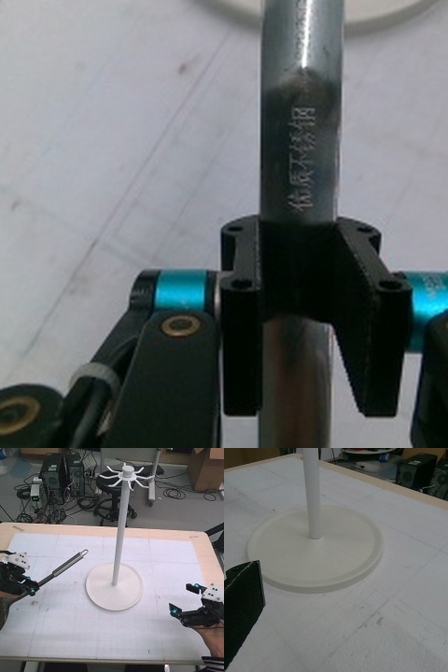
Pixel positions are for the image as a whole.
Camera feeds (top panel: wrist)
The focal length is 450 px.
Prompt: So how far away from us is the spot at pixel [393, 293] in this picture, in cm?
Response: Approximately 7.2 centimeters

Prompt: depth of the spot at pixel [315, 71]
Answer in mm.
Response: Approximately 92 millimeters

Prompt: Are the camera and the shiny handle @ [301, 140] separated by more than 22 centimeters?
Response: Nope

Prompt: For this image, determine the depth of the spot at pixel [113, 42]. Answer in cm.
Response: Approximately 26.2 centimeters

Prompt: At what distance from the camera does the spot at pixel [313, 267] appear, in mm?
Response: Approximately 100 millimeters

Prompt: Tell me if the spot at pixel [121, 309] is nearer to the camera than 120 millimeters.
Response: Nope

